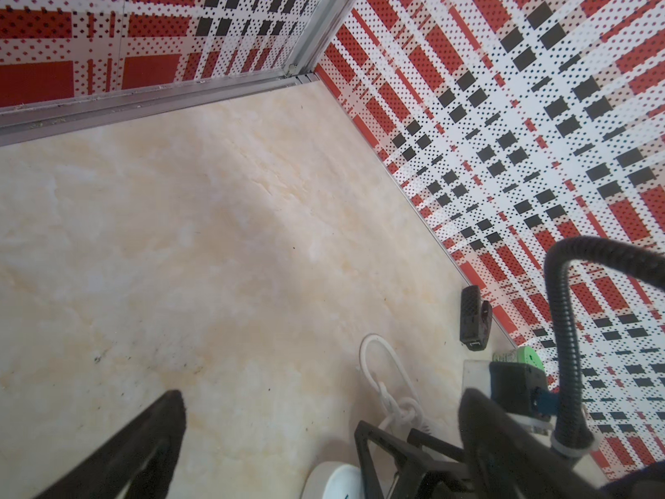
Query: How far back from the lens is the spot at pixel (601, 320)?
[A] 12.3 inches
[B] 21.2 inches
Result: B
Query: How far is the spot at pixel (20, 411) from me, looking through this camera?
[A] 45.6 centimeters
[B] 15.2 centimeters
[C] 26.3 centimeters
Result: B
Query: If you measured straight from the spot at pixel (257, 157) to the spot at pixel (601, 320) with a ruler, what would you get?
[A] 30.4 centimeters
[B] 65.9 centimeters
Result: B
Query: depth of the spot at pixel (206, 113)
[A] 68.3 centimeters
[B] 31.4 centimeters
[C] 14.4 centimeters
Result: B
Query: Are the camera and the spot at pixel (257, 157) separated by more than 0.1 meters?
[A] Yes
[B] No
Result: A
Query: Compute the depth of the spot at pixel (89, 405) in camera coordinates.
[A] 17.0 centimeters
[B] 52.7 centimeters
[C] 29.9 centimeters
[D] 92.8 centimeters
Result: A
